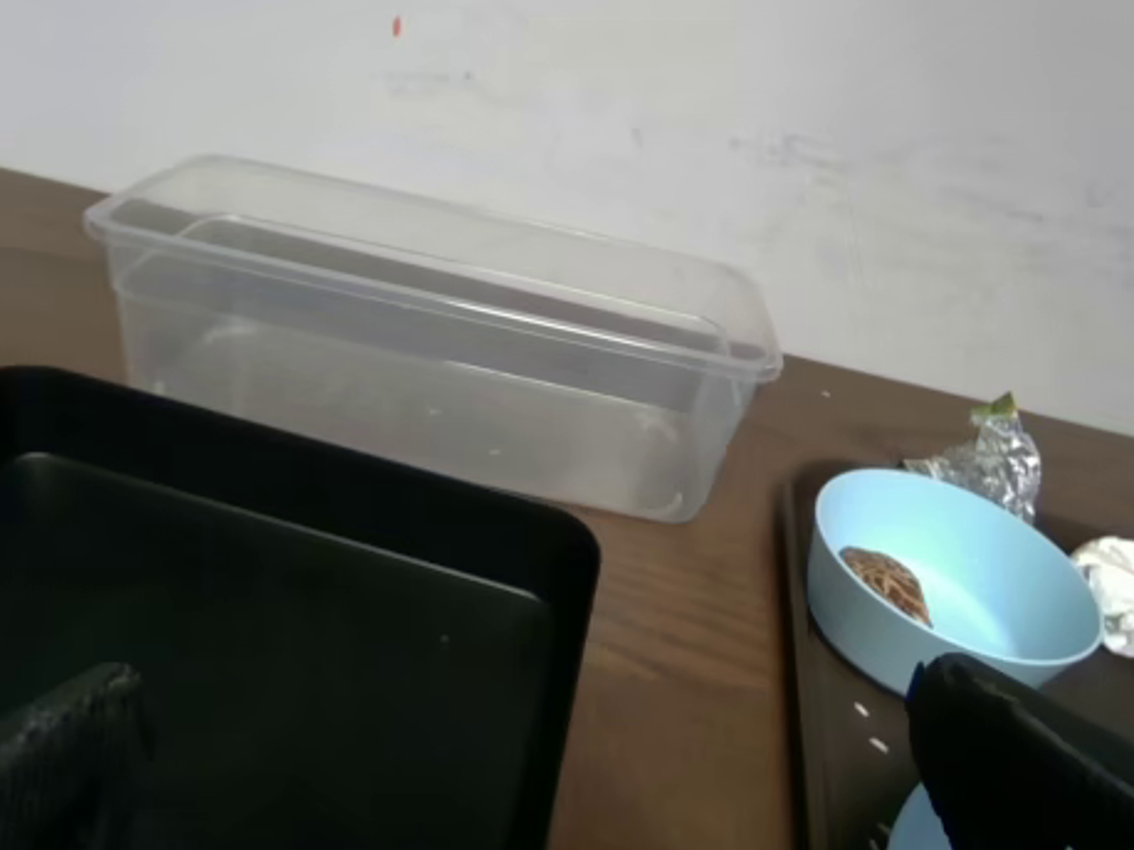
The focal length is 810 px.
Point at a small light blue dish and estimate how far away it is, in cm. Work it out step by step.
Position in the image: (1014, 611)
Edges: (809, 581), (1083, 581)
Size in pixels = 1083 − 809 = 274 px
Physical size ≈ 11.8 cm
Distance = focal length × physical size ÷ size in pixels = 810 × 11.8 ÷ 274 = 34.9 cm
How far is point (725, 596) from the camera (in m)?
0.36
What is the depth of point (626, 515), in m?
0.40
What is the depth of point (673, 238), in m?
0.58
